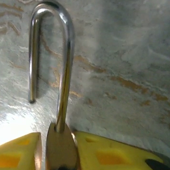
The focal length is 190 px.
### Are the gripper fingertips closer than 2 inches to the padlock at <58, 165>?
yep

